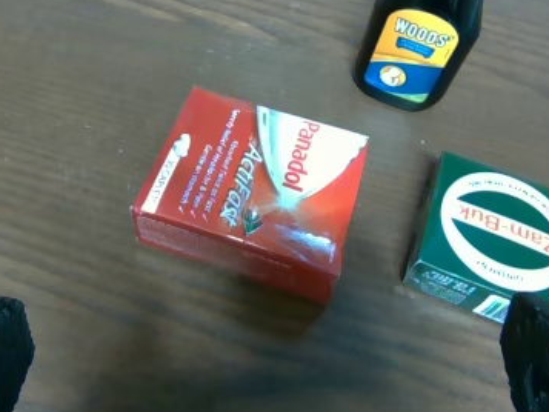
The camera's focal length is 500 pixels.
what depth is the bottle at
238mm
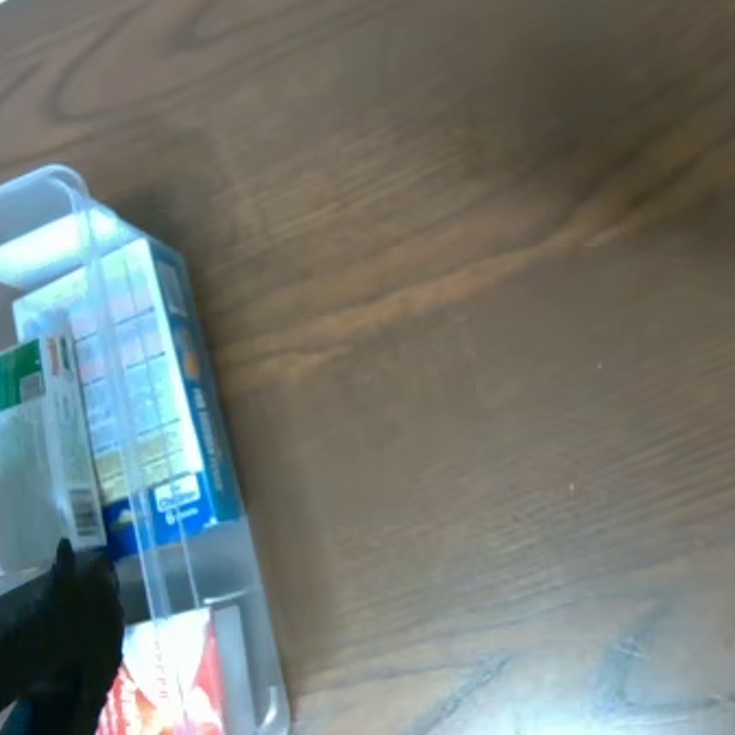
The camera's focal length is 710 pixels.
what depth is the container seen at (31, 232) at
383mm
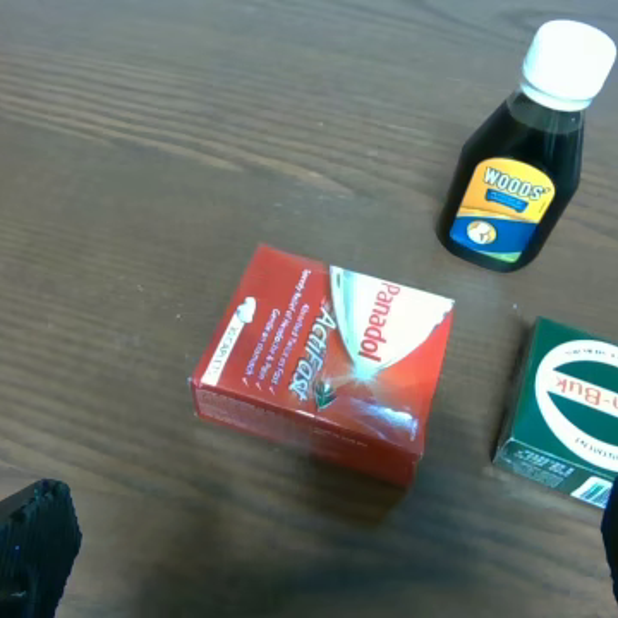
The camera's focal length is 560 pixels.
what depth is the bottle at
234mm
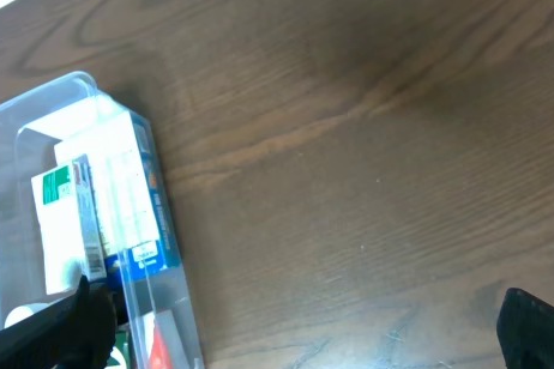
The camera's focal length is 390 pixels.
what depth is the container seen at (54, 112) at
379mm
